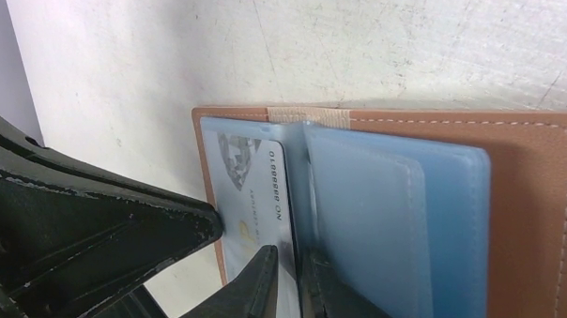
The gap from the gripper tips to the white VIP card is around 4 centimeters.
